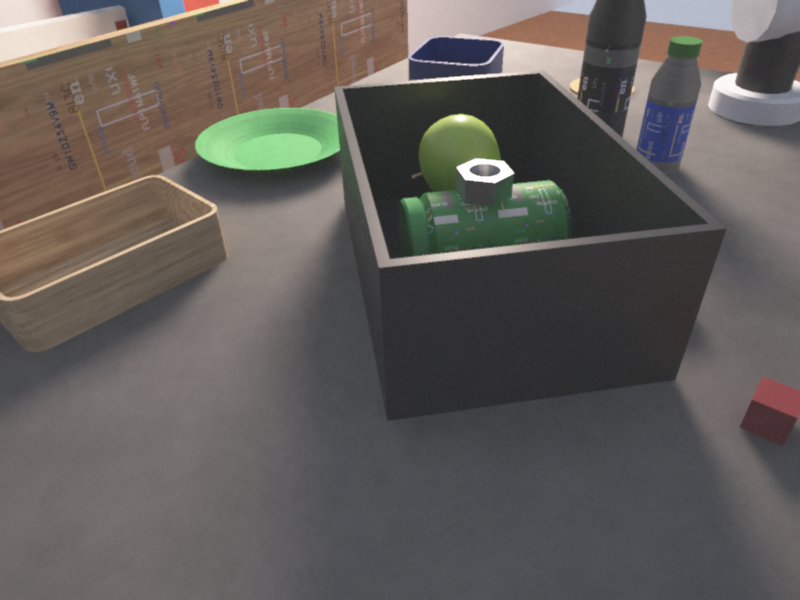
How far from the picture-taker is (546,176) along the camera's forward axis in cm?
59.8

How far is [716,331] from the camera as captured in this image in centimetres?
46.5

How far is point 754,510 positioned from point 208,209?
462mm

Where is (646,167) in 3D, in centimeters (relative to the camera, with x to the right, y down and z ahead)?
(16.6, -8.9, 41.8)

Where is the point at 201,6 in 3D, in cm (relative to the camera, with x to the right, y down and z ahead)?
(-80.3, -118.7, 251.1)

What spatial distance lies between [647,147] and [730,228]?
0.13 m

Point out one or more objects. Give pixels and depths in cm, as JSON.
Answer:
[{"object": "plate", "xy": [271, 140], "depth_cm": 76.6}, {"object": "tray", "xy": [96, 240], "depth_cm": 57.6}]

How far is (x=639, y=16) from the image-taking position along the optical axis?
25.88 inches

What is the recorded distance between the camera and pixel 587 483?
36.1 centimetres

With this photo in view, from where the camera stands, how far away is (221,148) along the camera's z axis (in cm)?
73.6

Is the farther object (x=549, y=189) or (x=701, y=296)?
(x=549, y=189)

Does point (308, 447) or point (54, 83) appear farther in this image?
point (54, 83)

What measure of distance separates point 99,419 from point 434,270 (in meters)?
0.25

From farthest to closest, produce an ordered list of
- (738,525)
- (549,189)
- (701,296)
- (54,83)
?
(54,83), (549,189), (701,296), (738,525)

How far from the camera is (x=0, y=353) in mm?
466

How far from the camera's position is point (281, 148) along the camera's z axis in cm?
74.6

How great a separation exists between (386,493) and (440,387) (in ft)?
0.24

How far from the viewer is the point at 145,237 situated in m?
0.59
